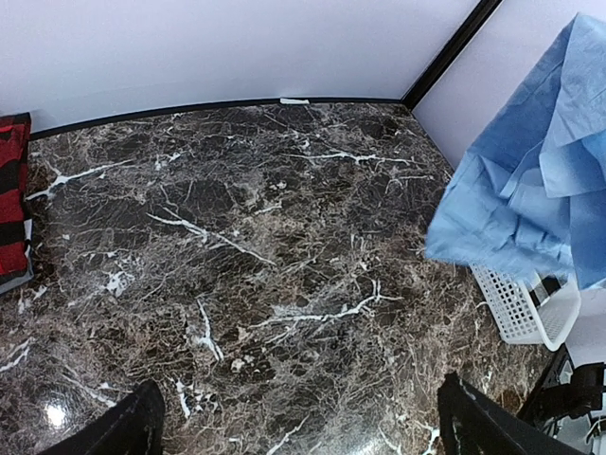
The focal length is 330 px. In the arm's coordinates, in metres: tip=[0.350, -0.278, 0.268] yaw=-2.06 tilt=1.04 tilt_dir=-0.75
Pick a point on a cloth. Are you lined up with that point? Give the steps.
Cloth: pixel (15, 220)
Where the gripper would land if lowered vertically: (205, 406)
Gap right in the image ≈ -0.223 m
Gap up in the image ≈ 0.133 m
Image right, in the arm's axes = (cos(yaw), sin(yaw)) = (cos(-2.06), sin(-2.06)) = (-0.470, -0.883)
Image up, in the arm's axes = (-sin(yaw), cos(yaw)) = (0.883, -0.470)
Move = gap right × image right + gap up × image up = -0.223 × (-0.470, -0.883) + 0.133 × (0.883, -0.470) = (0.222, 0.134) m
New position = tip + move = (0.350, -0.278) + (0.222, 0.134) = (0.572, -0.144) m
Distance to move = √(0.222² + 0.134²) = 0.259 m
Lined up (within 0.02 m)? 0.259 ≥ 0.02, so no
